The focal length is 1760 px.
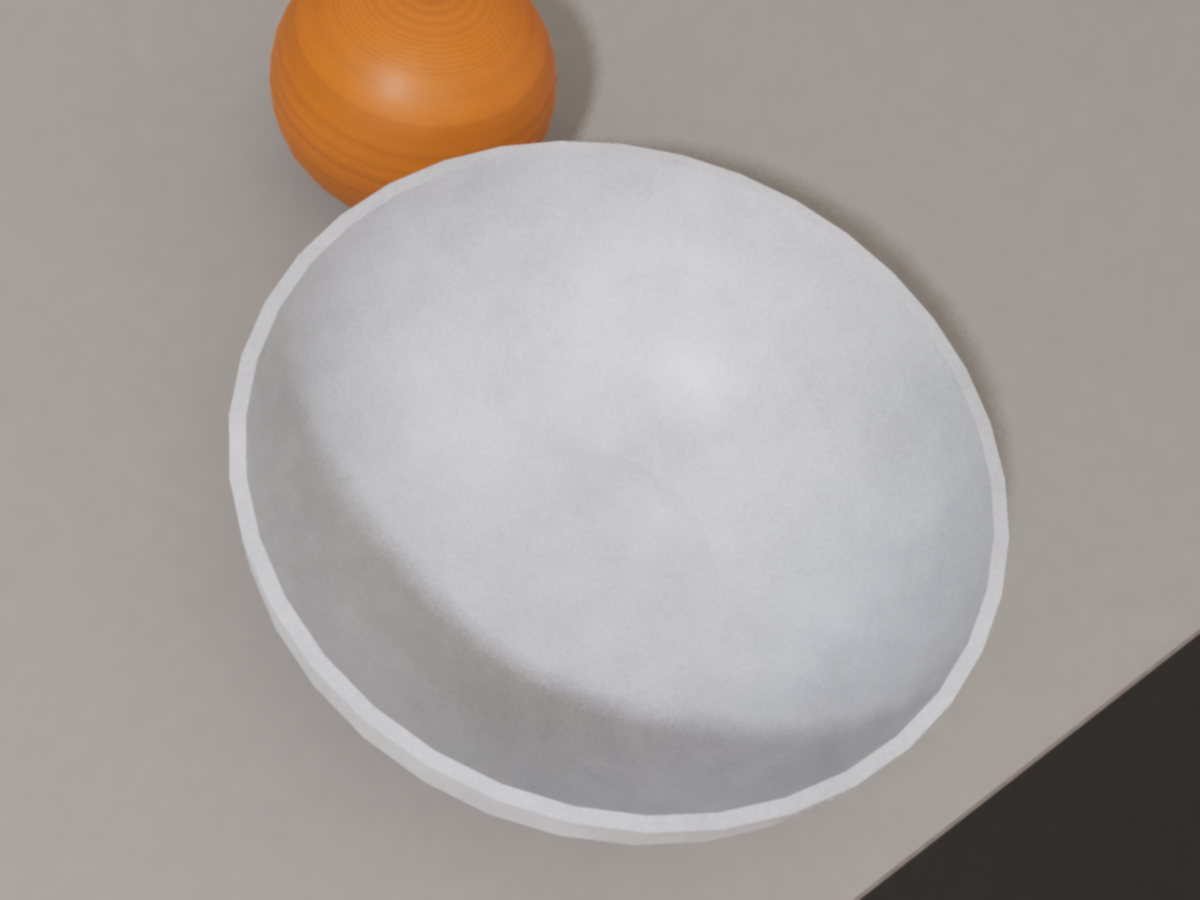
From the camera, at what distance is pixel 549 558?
14.85 inches

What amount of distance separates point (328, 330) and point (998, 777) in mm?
171

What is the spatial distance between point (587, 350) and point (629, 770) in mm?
99

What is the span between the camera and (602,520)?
38.5 cm

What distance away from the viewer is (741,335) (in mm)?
394

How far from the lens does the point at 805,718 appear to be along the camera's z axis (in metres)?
0.354

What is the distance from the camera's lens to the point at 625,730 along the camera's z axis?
1.177 feet

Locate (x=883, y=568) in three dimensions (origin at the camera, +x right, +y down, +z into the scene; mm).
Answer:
(60, 25, 370)

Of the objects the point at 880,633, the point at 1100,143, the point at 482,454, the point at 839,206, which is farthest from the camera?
the point at 1100,143

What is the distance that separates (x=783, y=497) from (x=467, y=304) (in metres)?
0.082

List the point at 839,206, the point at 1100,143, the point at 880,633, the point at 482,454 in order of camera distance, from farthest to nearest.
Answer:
1. the point at 1100,143
2. the point at 839,206
3. the point at 482,454
4. the point at 880,633

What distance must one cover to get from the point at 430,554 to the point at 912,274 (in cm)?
15.1

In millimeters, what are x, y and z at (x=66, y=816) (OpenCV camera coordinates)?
(-101, 69, 333)

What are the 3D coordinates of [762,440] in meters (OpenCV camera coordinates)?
(0.036, -0.002, 0.394)

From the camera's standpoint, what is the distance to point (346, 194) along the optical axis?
0.394m

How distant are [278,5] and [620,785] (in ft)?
0.737

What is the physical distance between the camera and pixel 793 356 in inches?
15.35

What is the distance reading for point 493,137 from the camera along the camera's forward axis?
38.4 cm

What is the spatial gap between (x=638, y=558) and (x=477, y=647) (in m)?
0.042

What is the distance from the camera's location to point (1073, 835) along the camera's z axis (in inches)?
51.11

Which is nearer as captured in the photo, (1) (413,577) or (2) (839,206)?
(1) (413,577)

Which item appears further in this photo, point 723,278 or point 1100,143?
point 1100,143

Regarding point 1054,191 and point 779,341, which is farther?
point 1054,191
